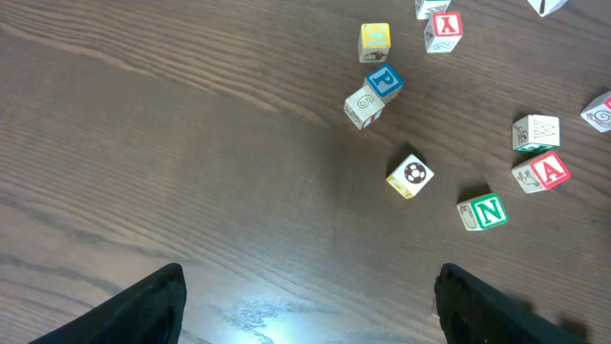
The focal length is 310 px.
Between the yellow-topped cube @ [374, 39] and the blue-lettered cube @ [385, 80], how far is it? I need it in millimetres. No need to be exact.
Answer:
50 millimetres
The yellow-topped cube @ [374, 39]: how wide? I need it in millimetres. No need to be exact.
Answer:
33 millimetres
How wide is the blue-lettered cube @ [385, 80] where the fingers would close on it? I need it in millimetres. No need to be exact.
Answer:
35 millimetres
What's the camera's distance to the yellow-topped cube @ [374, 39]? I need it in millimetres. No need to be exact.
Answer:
335 millimetres
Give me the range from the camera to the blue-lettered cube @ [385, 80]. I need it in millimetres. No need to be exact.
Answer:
325 millimetres
